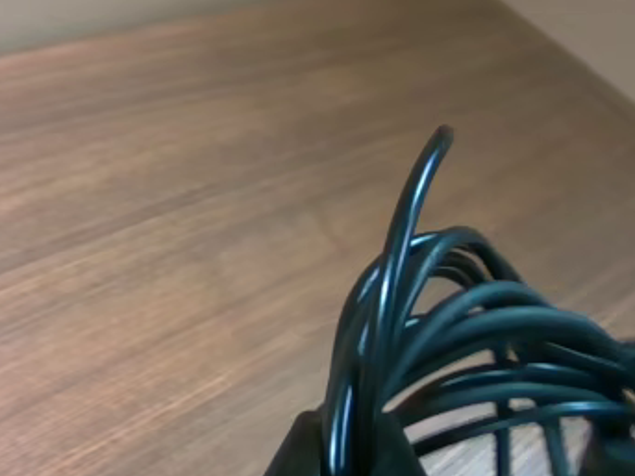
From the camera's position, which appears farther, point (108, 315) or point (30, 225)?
point (30, 225)

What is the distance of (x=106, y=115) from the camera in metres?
0.55

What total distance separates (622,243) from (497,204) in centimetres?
13.3

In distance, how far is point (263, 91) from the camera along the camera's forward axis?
60.9 cm

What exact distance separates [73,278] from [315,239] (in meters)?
0.19

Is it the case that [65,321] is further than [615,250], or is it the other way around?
[615,250]

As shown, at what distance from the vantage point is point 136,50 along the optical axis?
0.61m

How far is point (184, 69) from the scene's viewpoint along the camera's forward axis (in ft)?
1.99

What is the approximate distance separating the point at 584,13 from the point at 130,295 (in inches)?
26.20

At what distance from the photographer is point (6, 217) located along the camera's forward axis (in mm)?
460

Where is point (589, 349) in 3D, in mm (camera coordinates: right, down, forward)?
(60, 24, 129)

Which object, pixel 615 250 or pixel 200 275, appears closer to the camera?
pixel 200 275

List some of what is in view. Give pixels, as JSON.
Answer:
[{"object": "strands", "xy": [480, 332]}]

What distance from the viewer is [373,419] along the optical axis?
3.46 inches

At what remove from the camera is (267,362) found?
0.43 meters

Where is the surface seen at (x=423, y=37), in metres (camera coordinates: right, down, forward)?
(0.132, -0.249, 0.737)

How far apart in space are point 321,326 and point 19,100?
1.097ft

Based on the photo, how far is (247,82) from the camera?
61.4 centimetres
